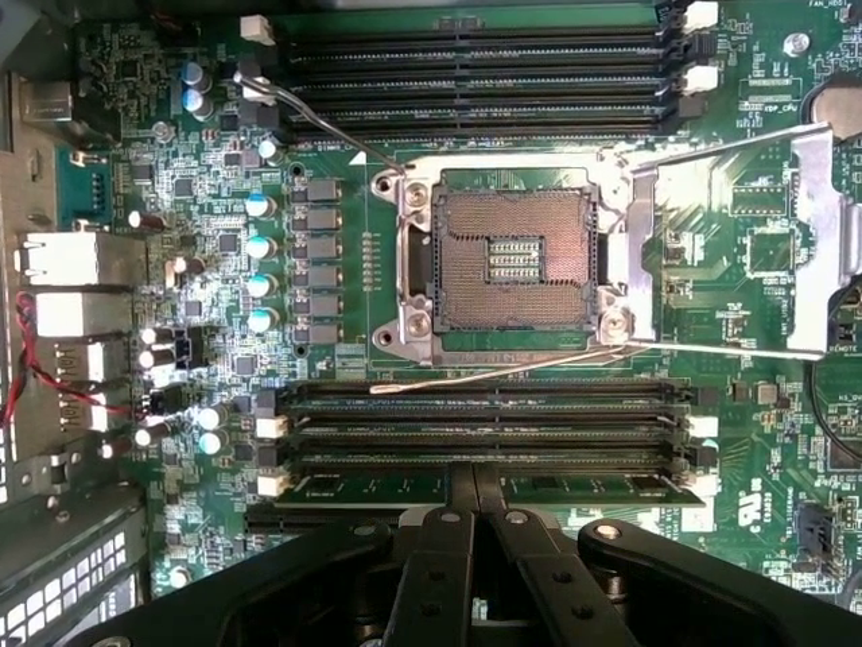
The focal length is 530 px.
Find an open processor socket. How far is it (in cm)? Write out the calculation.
Location: (512, 256)
Opposite edges: (432, 253), (595, 258)
Size in pixels = sqrt((595 - 432)^2 + (258 - 253)^2) = 163 px
Real size: about 5.9 cm
Depth = focal length * real size / size in pixels = 530 * 5.9 / 163 = 19.2 cm
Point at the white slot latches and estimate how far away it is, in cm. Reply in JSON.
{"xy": [698, 476], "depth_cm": 17.8}
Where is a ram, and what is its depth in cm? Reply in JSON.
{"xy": [594, 487], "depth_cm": 17.8}
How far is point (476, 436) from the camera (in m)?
0.20
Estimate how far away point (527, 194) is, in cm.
19.0
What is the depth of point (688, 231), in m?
0.19
